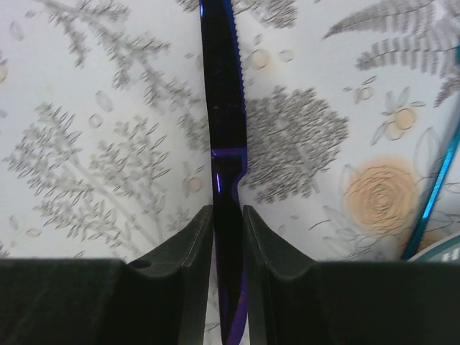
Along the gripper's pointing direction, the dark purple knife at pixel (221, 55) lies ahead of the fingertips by 0.054 metres.
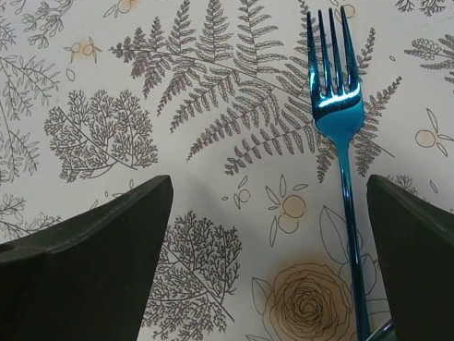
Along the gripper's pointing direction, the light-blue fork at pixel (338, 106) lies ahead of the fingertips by 0.040 metres.
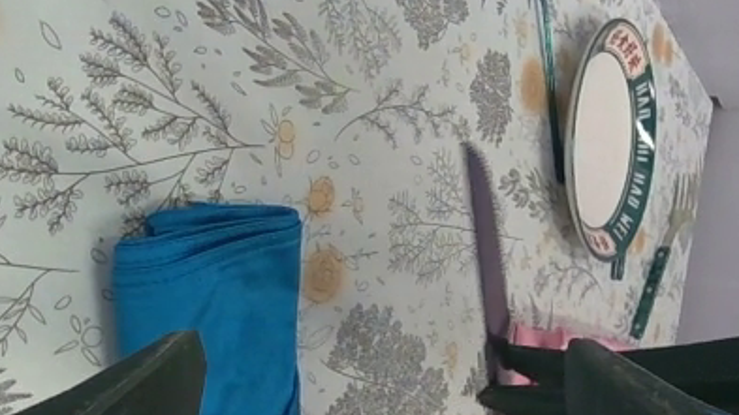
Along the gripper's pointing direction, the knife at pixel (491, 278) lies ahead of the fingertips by 0.234 metres.
